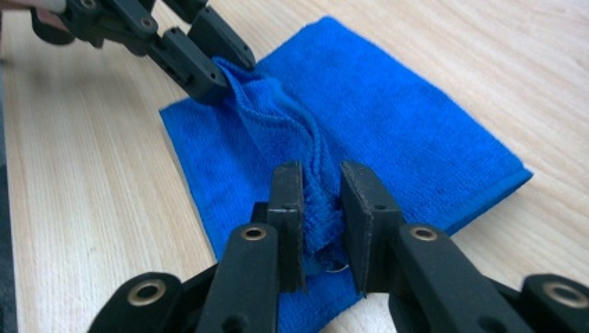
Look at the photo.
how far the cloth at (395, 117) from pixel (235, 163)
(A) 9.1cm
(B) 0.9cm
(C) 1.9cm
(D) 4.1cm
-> A
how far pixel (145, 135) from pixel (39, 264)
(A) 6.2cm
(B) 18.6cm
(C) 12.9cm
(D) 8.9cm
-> D
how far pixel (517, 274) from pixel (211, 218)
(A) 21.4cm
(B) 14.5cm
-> B
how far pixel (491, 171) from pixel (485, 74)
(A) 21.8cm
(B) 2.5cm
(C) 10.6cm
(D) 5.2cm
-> C
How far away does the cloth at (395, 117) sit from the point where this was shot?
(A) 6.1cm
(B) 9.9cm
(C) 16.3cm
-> C
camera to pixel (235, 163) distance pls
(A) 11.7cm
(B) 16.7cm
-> B
